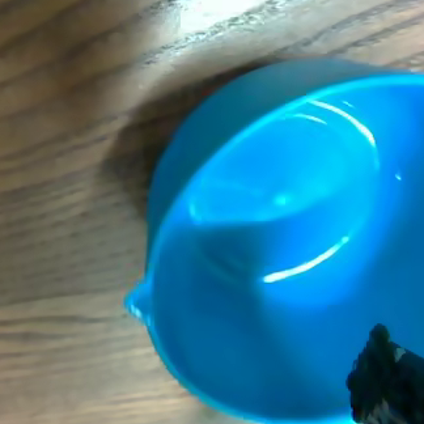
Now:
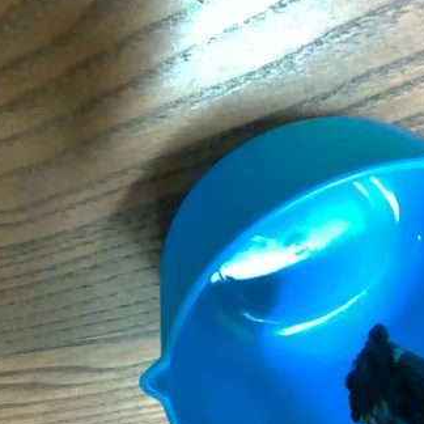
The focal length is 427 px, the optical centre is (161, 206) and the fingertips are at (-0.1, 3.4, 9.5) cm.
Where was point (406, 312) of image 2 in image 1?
[384, 253]
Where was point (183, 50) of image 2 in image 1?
out of view
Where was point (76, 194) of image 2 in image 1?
[66, 141]
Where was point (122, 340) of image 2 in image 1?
[112, 290]
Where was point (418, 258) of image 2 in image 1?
[395, 195]
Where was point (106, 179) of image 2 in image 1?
[95, 126]
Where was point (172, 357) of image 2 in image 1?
[154, 280]
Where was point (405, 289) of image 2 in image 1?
[383, 232]
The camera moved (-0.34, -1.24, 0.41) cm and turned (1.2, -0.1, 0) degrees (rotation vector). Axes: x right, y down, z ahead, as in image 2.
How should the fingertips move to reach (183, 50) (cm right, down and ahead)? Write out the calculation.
Match in image 1: out of view, so can't triangulate
Estimated depth ≈ 10.0 cm
Right of the camera = (x − centre x) × depth ÷ focal length = (183 − 161) × 10.0 ÷ 427 = 0.5 cm
Down from the camera = (y − centre y) × depth ÷ focal length = (50 − 206) × 10.0 ÷ 427 = -3.7 cm
From the fingertips = (right, down, depth) − fingertips = (0.5, -3.7, 10.0) − (-0.1, 3.4, 9.5) = (0.6, -7.1, 0.5) cm
Between the fingers? no
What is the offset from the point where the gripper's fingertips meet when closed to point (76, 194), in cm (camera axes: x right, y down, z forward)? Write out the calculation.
Match in image 1: (66, 141)
Lens distortion: small
Without the rotation = (66, 141) rotated by (-1.2, 0.1, 0) degrees = (67, 150)
Disparity in y = 150 − 194 = -44 px
Pixels from centre = 150 − 206 = -56 px
Depth = (focal length × move down − pixels from centre × move ahead) ÷ disparity = (427 × (-1.24) − (-56) × 0.41) ÷ (-44) = (-529.48 − (-22.96)) ÷ (-44) = -506.52 ÷ (-44) = 11.5 cm
Right of the camera = (x − centre x) × depth ÷ focal length = (76 − 161) × 11.5 ÷ 427 = -2.3 cm
Down from the camera = (y − centre y) × depth ÷ focal length = (194 − 206) × 11.5 ÷ 427 = -0.3 cm
From the fingertips = (right, down, depth) − fingertips = (-2.3, -0.3, 11.5) − (-0.1, 3.4, 9.5) = (-2.2, -3.7, 2.0) cm
Between the fingers? no
